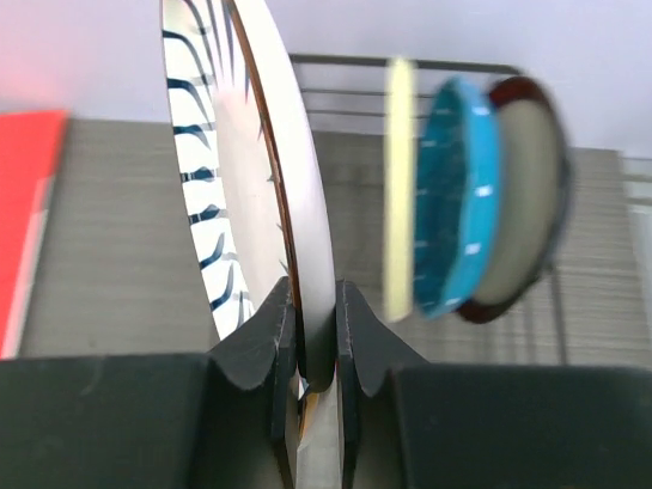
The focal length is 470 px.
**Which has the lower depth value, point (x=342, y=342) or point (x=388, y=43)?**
point (x=342, y=342)

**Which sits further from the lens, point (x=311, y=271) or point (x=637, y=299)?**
point (x=637, y=299)

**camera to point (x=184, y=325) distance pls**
approx. 0.456 m

